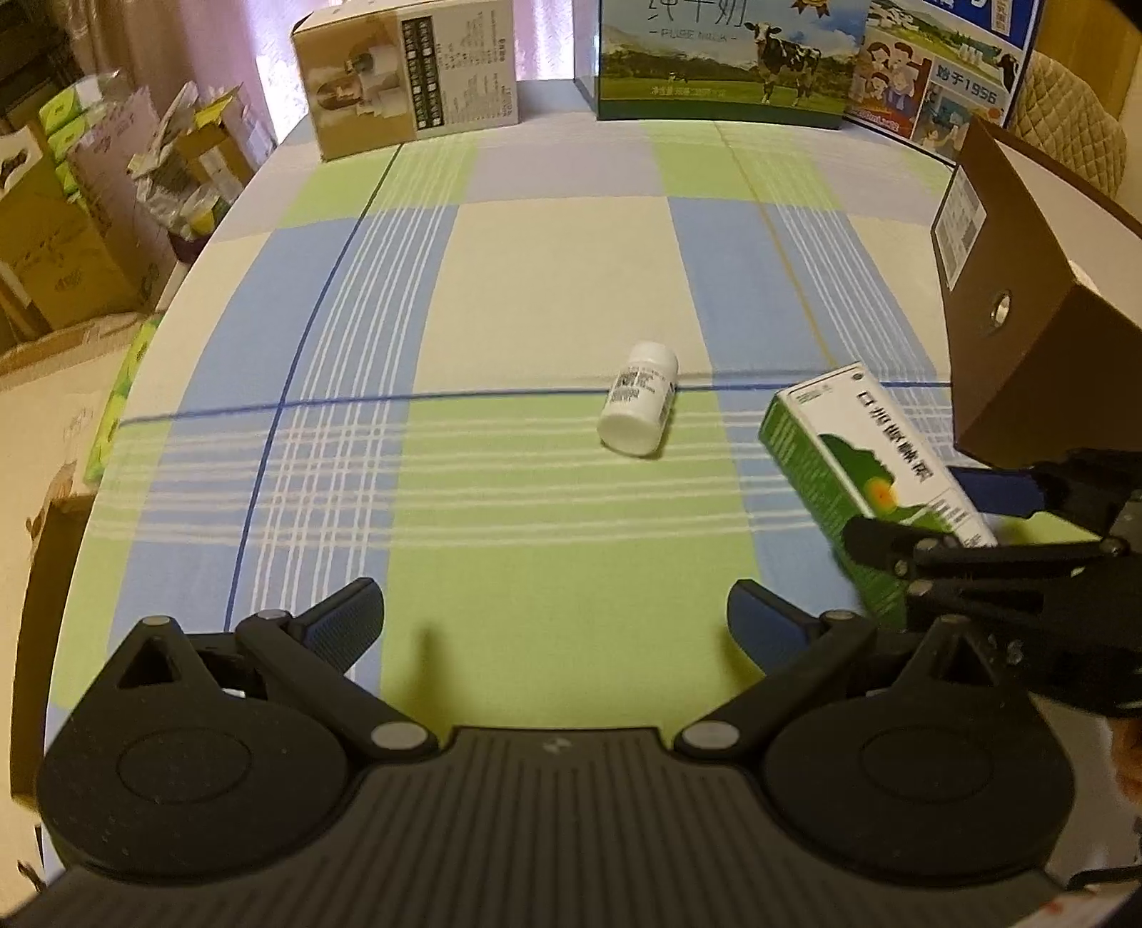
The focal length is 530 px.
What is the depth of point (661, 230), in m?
0.318
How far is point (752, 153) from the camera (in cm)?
38.9
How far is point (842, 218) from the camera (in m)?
0.336
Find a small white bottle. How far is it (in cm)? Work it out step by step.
Position in the image: (632, 420)
Edges: (611, 389), (670, 407)
Size in the image = √((670 − 611)² + (407 − 389)²) = 62 px
Physical size ≈ 2.6 cm
Depth = focal length × physical size / size in the image = 530 × 2.6 / 62 = 22.2 cm
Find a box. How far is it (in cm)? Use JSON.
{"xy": [390, 72], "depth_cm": 34.0}
